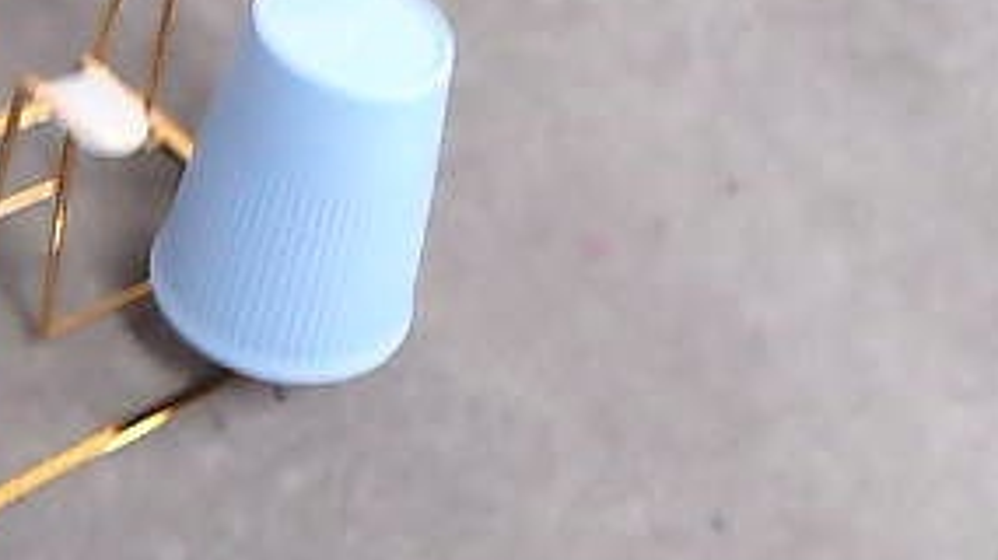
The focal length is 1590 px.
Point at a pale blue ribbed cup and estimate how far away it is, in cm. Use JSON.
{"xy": [288, 243], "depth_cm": 47.8}
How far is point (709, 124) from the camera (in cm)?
73.6
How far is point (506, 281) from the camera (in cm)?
62.2
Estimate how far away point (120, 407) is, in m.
0.515
